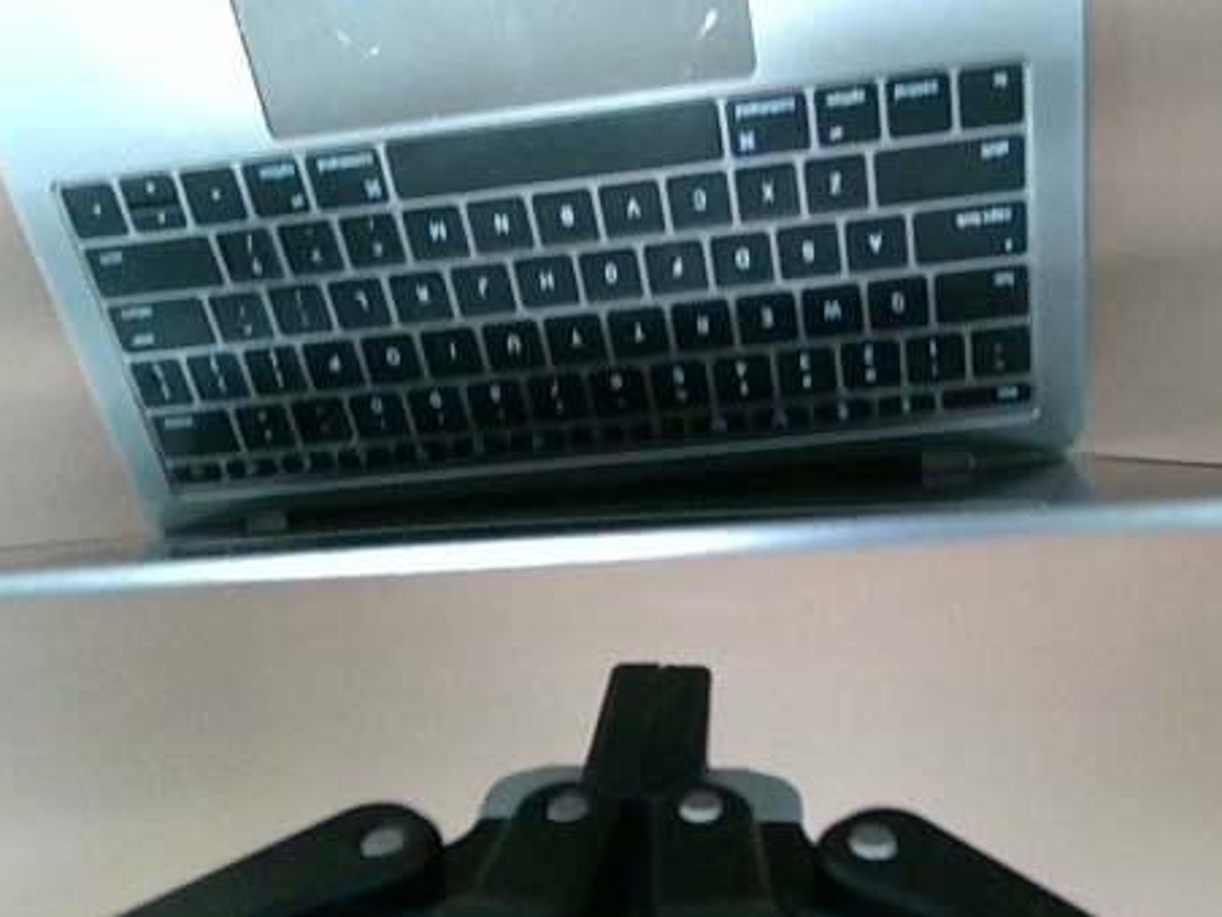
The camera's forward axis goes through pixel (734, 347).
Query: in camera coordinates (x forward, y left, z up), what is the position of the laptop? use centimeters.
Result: (28.2, 4.8, 6.3)
